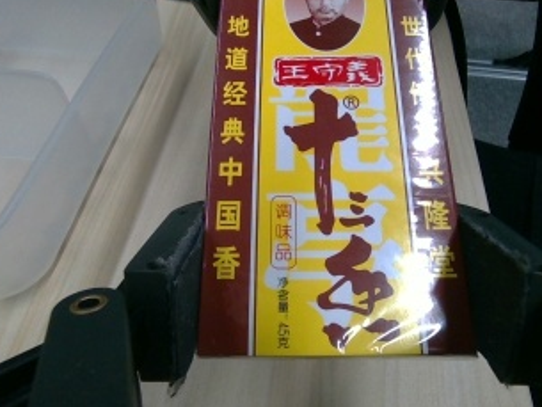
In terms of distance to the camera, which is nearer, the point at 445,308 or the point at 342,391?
the point at 445,308

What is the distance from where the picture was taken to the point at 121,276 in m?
0.188

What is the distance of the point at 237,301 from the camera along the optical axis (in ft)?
0.277

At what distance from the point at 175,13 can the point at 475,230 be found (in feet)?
1.039

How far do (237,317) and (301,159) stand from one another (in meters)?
0.039

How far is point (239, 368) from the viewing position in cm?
16.2

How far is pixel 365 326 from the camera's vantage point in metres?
0.081

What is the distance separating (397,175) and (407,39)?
0.038 metres

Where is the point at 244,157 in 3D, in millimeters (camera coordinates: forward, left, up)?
(94, 6, 11)

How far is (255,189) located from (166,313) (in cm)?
3.5

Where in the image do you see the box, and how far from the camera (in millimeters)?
(326, 178), 91 millimeters

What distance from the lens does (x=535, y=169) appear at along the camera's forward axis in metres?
0.316

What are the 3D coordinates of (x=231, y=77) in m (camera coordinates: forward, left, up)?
(0.100, 0.010, 0.032)

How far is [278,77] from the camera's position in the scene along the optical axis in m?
0.099

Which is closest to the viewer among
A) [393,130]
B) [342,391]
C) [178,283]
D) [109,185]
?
[178,283]

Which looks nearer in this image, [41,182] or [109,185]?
[41,182]

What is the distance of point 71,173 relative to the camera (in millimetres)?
193

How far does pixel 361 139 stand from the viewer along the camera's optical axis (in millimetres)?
93
